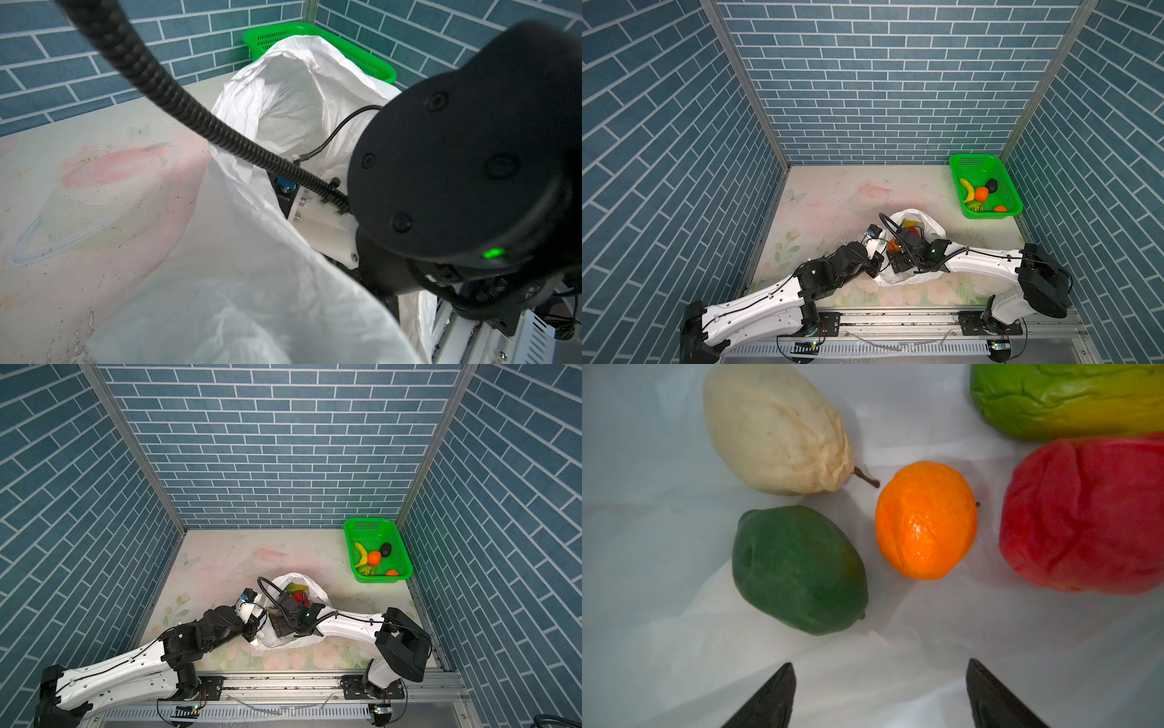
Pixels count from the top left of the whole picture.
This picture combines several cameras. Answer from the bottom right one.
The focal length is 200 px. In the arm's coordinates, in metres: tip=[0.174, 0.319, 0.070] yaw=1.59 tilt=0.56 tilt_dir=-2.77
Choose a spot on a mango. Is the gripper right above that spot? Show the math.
Mango: at (1067, 398)
Spot straight below the gripper: (891, 631)
Gap right in the image ≈ 0.093 m
Gap up in the image ≈ 0.122 m
Image right, in the arm's axes = (cos(yaw), sin(yaw)) = (cos(1.59), sin(1.59)) = (-0.019, 1.000)
Image up, in the arm's axes = (-sin(yaw), cos(yaw)) = (-1.000, -0.019)
Move = gap right × image right + gap up × image up = 0.093 × (-0.019, 1.000) + 0.122 × (-1.000, -0.019) = (-0.124, 0.091) m
Goal = tip + move = (0.174, 0.319) + (-0.124, 0.091) = (0.050, 0.410) m
Distance to move = √((-0.124)² + 0.091²) = 0.154 m
Lined up (within 0.02 m)? 0.154 ≥ 0.02, so no
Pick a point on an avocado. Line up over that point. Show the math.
Avocado: at (799, 569)
Spot straight below the gripper: (891, 631)
Gap right in the image ≈ -0.039 m
Gap up in the image ≈ 0.043 m
Image right, in the arm's axes = (cos(yaw), sin(yaw)) = (cos(1.59), sin(1.59)) = (-0.019, 1.000)
Image up, in the arm's axes = (-sin(yaw), cos(yaw)) = (-1.000, -0.019)
Move = gap right × image right + gap up × image up = -0.039 × (-0.019, 1.000) + 0.043 × (-1.000, -0.019) = (-0.042, -0.040) m
Goal = tip + move = (0.174, 0.319) + (-0.042, -0.040) = (0.132, 0.279) m
Distance to move = √((-0.042)² + (-0.040)²) = 0.058 m
Lined up before the move (within 0.02 m)? 0.058 ≥ 0.02, so no
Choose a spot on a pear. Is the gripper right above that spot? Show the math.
Pear: at (776, 430)
Spot straight below the gripper: (891, 631)
Gap right in the image ≈ -0.051 m
Gap up in the image ≈ 0.110 m
Image right, in the arm's axes = (cos(yaw), sin(yaw)) = (cos(1.59), sin(1.59)) = (-0.019, 1.000)
Image up, in the arm's axes = (-sin(yaw), cos(yaw)) = (-1.000, -0.019)
Move = gap right × image right + gap up × image up = -0.051 × (-0.019, 1.000) + 0.110 × (-1.000, -0.019) = (-0.109, -0.053) m
Goal = tip + move = (0.174, 0.319) + (-0.109, -0.053) = (0.065, 0.266) m
Distance to move = √((-0.109)² + (-0.053)²) = 0.121 m
Lined up (within 0.02 m)? 0.121 ≥ 0.02, so no
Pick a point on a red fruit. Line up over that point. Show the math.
Red fruit: at (1086, 515)
Spot straight below the gripper: (891, 631)
Gap right in the image ≈ 0.087 m
Gap up in the image ≈ 0.064 m
Image right, in the arm's axes = (cos(yaw), sin(yaw)) = (cos(1.59), sin(1.59)) = (-0.019, 1.000)
Image up, in the arm's axes = (-sin(yaw), cos(yaw)) = (-1.000, -0.019)
Move = gap right × image right + gap up × image up = 0.087 × (-0.019, 1.000) + 0.064 × (-1.000, -0.019) = (-0.066, 0.086) m
Goal = tip + move = (0.174, 0.319) + (-0.066, 0.086) = (0.108, 0.405) m
Distance to move = √((-0.066)² + 0.086²) = 0.108 m
Lined up before the move (within 0.02 m)? 0.108 ≥ 0.02, so no
